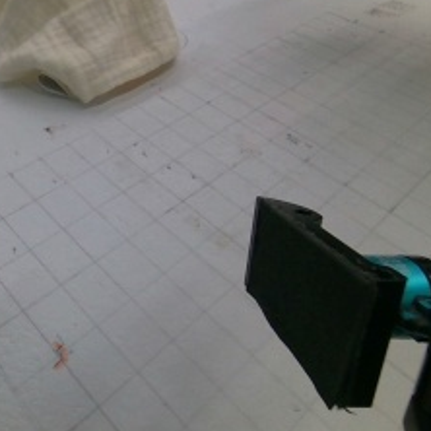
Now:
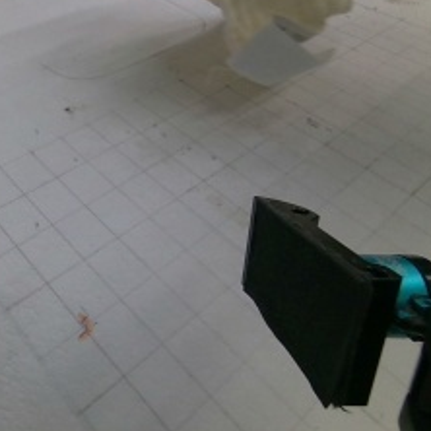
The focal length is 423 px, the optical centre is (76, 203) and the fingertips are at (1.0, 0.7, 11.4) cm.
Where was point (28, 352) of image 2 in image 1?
[2, 383]
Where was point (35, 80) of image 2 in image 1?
[17, 99]
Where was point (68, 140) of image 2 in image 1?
[48, 161]
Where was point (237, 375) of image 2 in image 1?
[212, 403]
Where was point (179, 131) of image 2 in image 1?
[159, 149]
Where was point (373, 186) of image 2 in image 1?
[351, 203]
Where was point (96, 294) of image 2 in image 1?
[72, 320]
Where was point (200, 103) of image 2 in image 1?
[181, 121]
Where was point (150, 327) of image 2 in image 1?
[126, 354]
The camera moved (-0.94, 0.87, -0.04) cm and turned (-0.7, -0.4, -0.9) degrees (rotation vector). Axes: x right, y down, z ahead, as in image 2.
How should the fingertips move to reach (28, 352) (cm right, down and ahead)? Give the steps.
In image 1: (2, 383)
Lens distortion: small
With the camera's turn undone = (2, 383) rotated by (0.7, 0.4, 0.9) degrees = (3, 376)
Parallax in x = 3 − 28 = -25 px
Pixels from centre = 3 − 76 = -73 px
Depth = (focal length × move right − pixels from centre × move ahead) / parallax = (423 × (-0.94) − (-73) × (-0.04)) / (-25) = (-397.62 − 2.92) / (-25) = -400.54 / (-25) = 16.0 cm
Right of the camera = (x − centre x) × depth / focal length = (28 − 76) × 16.0 / 423 = -1.8 cm
Down from the camera = (y − centre y) × depth / focal length = (352 − 203) × 16.0 / 423 = 5.6 cm
Offset = (right, down, depth) − fingertips = (-1.8, 5.6, 16.0) − (1.0, 0.7, 11.4) = (-2.8, 4.9, 4.6) cm
Is that point where the fingertips would close? no
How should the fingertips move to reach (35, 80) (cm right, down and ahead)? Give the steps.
In image 1: (17, 99)
Lens distortion: small, but the parallax is too slight for a reliable depth
Depth ≈ 27.5 cm
Right of the camera = (x − centre x) × depth / focal length = (35 − 76) × 27.5 / 423 = -2.7 cm
Down from the camera = (y − centre y) × depth / focal length = (80 − 203) × 27.5 / 423 = -8.0 cm
Offset = (right, down, depth) − fingertips = (-2.7, -8.0, 27.5) − (1.0, 0.7, 11.4) = (-3.7, -8.7, 16.1) cm
Is that point where the fingertips would close? no
